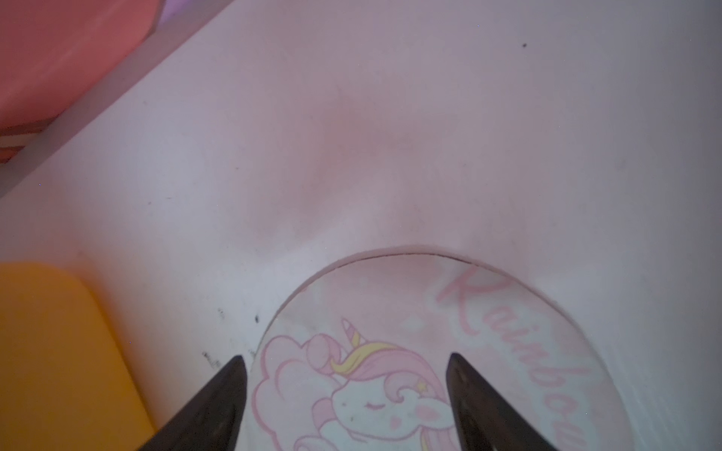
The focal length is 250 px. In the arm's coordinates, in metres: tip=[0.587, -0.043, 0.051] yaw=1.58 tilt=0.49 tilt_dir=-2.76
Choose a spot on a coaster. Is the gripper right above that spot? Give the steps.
Coaster: pixel (347, 384)
Spot straight below the gripper: (365, 334)
Error right in the image: about -0.009 m
Error up in the image: about -0.025 m
Image right, in the arm's axes = (cos(yaw), sin(yaw)) = (cos(1.58), sin(1.58)) = (-0.009, 1.000)
Image up, in the arm's axes = (-sin(yaw), cos(yaw)) = (-1.000, -0.009)
Move = error right * image right + error up * image up = -0.009 * (-0.009, 1.000) + (-0.025) * (-1.000, -0.009) = (0.025, -0.009) m
New position = tip + move = (0.587, -0.043) + (0.025, -0.009) = (0.612, -0.052) m
Distance to move = sqrt(0.025^2 + (-0.009)^2) = 0.027 m
Lined up (within 0.02 m)? 0.027 >= 0.02, so no
